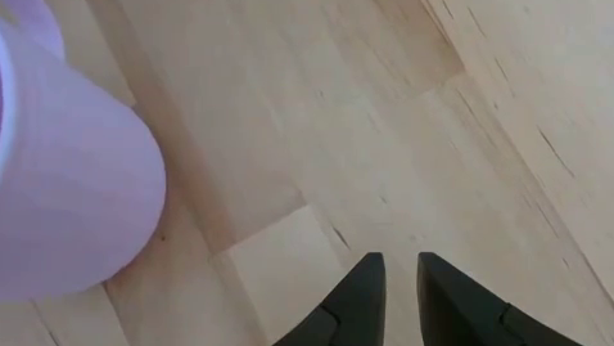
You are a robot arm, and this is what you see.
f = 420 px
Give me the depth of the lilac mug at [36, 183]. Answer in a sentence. It's roughly 102 mm from the lens.
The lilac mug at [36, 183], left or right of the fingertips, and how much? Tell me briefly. 92 mm left, more or less.
